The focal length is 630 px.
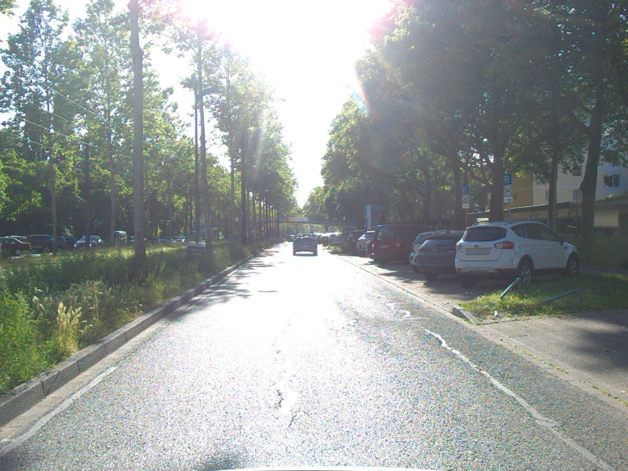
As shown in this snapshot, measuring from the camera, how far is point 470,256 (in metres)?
16.3

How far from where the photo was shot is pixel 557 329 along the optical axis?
32.4 feet

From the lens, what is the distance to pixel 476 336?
32.4 ft

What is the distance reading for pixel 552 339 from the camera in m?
9.22

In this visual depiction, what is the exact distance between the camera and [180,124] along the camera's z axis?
78.3 metres

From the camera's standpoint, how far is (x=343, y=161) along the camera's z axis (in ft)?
203

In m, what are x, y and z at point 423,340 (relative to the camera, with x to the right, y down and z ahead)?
(1.59, 1.46, 9.26)

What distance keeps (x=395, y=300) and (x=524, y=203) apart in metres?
68.9

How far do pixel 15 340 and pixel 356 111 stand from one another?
36553 mm

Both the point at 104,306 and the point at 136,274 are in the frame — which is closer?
the point at 104,306

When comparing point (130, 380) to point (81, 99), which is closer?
point (130, 380)

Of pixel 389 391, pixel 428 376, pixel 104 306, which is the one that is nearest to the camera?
pixel 389 391

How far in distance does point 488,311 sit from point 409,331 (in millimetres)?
2493

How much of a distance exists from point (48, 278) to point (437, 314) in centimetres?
750

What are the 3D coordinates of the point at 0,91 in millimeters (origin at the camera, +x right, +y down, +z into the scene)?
(-18482, -8067, 36946)

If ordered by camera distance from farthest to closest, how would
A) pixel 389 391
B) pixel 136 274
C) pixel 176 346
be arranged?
pixel 136 274
pixel 176 346
pixel 389 391

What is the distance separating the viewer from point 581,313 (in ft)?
35.4

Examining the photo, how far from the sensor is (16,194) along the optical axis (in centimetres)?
6571

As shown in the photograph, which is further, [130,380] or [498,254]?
[498,254]

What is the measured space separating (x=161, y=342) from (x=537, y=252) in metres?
11.0

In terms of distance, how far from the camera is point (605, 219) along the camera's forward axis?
6070cm

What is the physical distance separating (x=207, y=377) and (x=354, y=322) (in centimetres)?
449

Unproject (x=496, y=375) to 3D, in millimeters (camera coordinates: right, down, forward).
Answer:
(2006, 1473, 7030)
